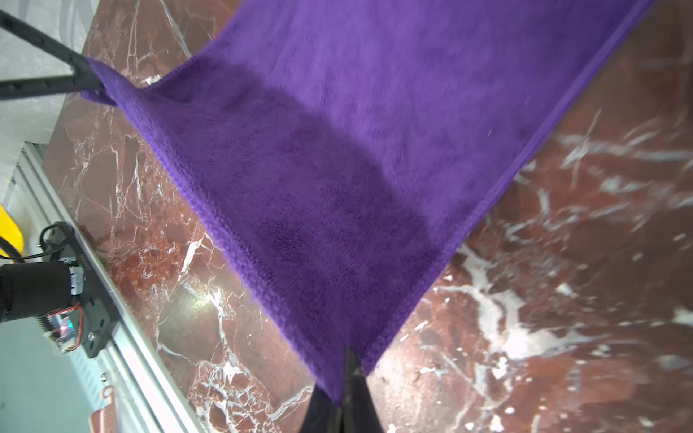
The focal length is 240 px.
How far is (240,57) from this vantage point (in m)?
0.232

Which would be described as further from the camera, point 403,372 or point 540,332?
point 403,372

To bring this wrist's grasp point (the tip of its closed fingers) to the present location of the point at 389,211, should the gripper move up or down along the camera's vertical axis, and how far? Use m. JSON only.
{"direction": "up", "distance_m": 0.054}

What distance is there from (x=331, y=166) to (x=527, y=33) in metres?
0.142

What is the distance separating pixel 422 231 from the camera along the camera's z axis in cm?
15.6

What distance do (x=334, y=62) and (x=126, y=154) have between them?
1.014 feet

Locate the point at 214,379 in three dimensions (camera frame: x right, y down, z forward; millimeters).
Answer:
(-121, 149, 240)

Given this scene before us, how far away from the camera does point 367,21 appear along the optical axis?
18.4 cm

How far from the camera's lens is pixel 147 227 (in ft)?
0.972

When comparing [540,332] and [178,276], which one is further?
[178,276]

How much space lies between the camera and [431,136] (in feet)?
0.529

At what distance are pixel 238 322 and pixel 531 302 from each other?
0.761 ft

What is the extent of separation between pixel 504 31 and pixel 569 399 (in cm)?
20.7

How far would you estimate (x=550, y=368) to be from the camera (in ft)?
0.464

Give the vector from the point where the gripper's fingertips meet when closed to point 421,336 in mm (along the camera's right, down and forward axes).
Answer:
(59, 26, 75)

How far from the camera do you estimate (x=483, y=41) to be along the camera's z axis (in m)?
0.155

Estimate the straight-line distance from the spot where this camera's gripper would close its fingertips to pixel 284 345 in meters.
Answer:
0.136

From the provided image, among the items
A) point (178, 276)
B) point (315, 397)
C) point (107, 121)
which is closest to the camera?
point (315, 397)

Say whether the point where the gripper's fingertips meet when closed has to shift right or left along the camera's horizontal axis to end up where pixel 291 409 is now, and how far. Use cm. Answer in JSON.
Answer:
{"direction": "left", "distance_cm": 3.8}

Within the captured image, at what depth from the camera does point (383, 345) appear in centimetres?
11.4

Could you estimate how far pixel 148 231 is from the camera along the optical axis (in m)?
0.295

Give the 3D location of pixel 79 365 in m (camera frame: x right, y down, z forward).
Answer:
(-0.349, 0.187, 0.330)

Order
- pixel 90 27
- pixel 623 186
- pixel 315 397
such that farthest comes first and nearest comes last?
pixel 90 27, pixel 623 186, pixel 315 397

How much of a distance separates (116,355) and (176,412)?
0.120 meters

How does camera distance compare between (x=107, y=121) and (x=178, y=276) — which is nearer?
(x=178, y=276)

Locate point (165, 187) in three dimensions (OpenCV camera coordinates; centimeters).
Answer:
(-20.2, -3.3, 28.7)

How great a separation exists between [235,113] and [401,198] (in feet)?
0.512
